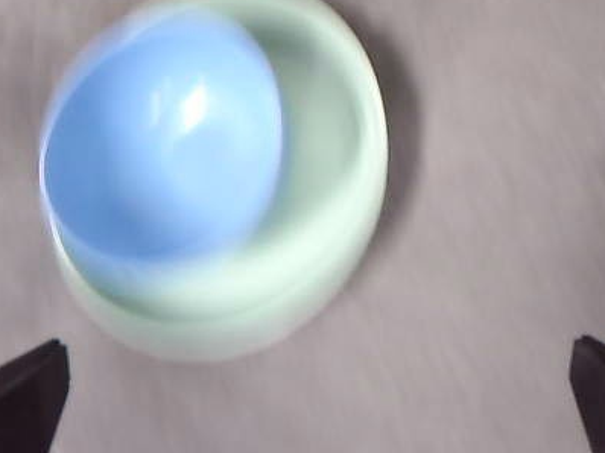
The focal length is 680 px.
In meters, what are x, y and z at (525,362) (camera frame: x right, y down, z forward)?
(0.100, 0.061, 0.309)

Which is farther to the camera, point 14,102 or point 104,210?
point 14,102

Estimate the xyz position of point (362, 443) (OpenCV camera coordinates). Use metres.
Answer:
(0.029, 0.103, 0.330)

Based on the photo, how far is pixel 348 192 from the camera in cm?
34.1

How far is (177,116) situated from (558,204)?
0.205 meters

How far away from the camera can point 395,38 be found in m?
0.356

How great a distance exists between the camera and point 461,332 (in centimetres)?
32.0

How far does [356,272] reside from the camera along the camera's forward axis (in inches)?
13.48

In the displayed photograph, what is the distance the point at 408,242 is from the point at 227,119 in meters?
0.118

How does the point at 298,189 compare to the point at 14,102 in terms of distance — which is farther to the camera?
the point at 14,102

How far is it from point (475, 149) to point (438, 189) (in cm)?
2.6

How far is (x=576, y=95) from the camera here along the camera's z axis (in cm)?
31.8

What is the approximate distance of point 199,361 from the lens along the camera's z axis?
0.368m

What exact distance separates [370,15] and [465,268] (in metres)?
0.145

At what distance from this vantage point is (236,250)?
0.356 metres

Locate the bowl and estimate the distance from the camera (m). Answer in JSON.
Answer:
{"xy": [163, 145], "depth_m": 0.382}

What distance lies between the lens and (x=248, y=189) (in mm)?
356

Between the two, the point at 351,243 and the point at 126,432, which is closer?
the point at 351,243
